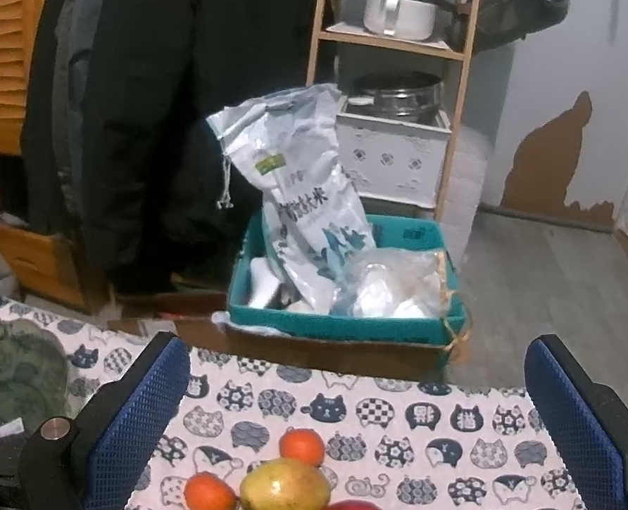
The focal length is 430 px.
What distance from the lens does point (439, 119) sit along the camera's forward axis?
32.28 inches

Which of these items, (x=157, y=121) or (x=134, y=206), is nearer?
(x=157, y=121)

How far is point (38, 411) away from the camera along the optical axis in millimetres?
408

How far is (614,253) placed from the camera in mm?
1483

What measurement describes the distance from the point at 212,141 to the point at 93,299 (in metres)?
0.61

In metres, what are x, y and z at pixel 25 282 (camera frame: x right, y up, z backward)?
(-0.791, -0.090, -0.998)

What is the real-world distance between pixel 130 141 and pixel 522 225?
1.53 m

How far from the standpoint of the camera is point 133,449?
0.272ft

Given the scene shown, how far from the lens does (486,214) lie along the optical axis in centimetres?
168.8

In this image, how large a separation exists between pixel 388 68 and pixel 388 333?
2.238 ft

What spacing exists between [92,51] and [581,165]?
1.73 meters

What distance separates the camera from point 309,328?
2.026 ft

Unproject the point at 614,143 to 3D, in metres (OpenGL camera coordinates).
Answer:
(1.219, 0.442, -1.422)

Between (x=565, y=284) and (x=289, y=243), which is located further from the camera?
(x=565, y=284)

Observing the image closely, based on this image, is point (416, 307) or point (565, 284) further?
point (565, 284)

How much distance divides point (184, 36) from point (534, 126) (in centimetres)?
137.5

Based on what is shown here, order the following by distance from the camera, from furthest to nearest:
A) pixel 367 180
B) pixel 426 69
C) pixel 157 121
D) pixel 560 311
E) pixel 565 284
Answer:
pixel 565 284, pixel 560 311, pixel 426 69, pixel 367 180, pixel 157 121

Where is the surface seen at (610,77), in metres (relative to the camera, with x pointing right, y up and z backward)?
(1.131, 0.674, -1.283)

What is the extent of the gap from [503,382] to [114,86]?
1.04 m

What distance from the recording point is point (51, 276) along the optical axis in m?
0.96

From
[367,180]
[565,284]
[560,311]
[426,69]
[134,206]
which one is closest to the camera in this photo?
[134,206]

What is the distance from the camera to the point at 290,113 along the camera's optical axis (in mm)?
649

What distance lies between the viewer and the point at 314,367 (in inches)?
26.22
